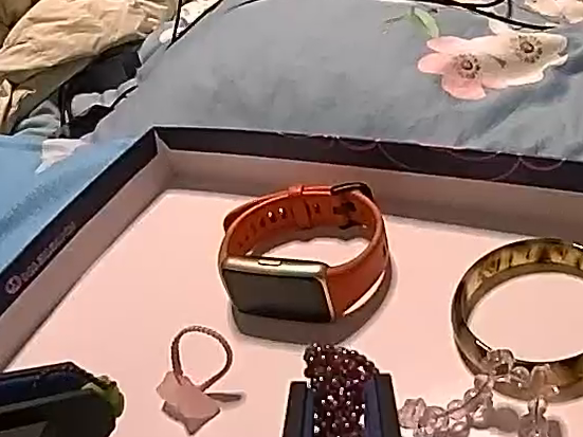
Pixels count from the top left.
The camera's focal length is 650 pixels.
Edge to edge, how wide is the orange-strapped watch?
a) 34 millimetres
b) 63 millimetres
b)
